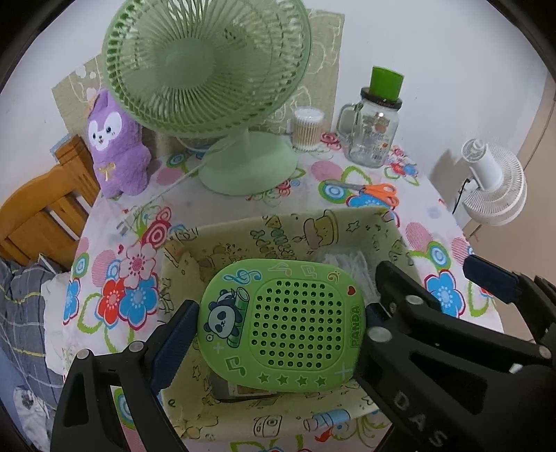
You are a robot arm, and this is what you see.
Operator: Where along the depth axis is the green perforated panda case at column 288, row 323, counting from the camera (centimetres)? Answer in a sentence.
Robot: In camera coordinates, the green perforated panda case at column 288, row 323 has a depth of 10.6 centimetres.
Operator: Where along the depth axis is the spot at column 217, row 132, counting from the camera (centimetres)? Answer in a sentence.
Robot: In camera coordinates, the spot at column 217, row 132 has a depth of 22.6 centimetres.
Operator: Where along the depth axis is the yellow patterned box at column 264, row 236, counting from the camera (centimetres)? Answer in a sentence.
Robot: In camera coordinates, the yellow patterned box at column 264, row 236 has a depth of 18.1 centimetres.
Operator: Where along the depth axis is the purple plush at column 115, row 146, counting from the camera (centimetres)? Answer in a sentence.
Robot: In camera coordinates, the purple plush at column 115, row 146 has a depth of 25.6 centimetres.
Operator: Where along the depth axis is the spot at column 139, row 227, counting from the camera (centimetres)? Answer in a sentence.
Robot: In camera coordinates, the spot at column 139, row 227 has a depth of 29.4 centimetres.
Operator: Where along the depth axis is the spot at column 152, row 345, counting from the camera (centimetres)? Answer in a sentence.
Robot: In camera coordinates, the spot at column 152, row 345 has a depth of 6.9 centimetres.
